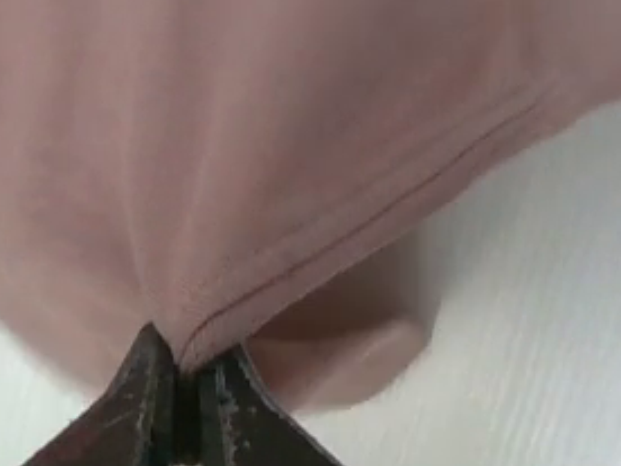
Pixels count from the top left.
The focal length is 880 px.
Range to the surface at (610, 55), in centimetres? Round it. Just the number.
30
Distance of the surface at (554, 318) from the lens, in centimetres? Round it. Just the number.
31
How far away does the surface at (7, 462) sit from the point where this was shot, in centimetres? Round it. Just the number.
38
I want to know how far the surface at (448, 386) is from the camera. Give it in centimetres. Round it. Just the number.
32
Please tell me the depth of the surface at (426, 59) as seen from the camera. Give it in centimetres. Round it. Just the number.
28
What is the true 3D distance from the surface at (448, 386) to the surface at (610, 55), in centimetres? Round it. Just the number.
13
